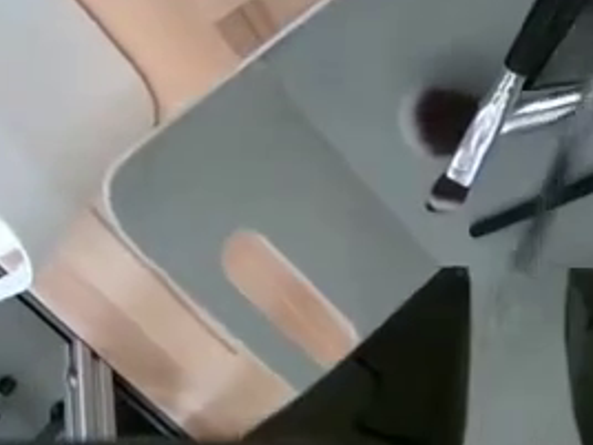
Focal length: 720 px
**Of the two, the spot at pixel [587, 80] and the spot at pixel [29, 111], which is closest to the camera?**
The spot at pixel [587, 80]

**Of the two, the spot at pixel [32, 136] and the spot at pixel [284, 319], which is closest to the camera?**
The spot at pixel [32, 136]

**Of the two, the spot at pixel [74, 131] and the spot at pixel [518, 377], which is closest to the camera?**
The spot at pixel [518, 377]

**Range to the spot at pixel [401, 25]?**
~8.6 inches

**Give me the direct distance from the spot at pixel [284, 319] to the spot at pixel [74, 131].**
~5.5 inches

